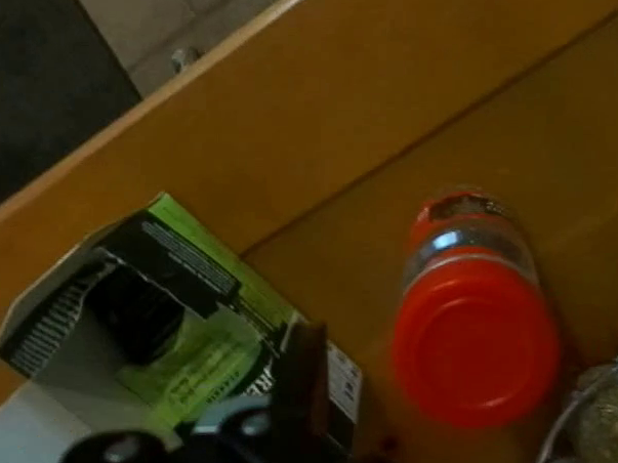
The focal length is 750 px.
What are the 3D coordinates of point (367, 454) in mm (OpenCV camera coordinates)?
(31, 118, 393)

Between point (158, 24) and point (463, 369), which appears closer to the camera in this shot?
point (463, 369)

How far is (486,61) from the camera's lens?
32.8cm

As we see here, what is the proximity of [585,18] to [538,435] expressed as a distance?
0.670 feet

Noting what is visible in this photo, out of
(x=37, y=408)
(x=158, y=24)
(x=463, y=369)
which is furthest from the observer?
(x=158, y=24)

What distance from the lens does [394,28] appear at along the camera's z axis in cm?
33.2

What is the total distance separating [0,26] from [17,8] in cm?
5.2

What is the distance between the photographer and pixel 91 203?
38.4cm

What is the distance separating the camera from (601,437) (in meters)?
0.310

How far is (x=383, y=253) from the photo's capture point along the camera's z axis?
0.363 metres

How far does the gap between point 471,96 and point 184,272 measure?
148mm

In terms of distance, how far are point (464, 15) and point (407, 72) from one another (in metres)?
0.035

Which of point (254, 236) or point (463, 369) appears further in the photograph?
point (254, 236)

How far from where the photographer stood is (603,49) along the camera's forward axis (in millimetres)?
317

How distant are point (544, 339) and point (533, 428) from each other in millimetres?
151

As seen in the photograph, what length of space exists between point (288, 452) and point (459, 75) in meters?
0.255

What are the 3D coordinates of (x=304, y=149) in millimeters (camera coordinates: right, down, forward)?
(-1, -38, 355)

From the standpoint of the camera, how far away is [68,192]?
384 mm

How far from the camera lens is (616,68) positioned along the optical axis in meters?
0.317

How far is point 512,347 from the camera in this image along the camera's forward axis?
239mm

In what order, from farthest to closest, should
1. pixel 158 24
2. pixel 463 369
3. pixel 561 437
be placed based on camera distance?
pixel 158 24
pixel 561 437
pixel 463 369

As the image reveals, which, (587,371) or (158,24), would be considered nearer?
(587,371)

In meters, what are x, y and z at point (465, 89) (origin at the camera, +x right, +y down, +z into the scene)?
(0.070, -0.064, 0.333)
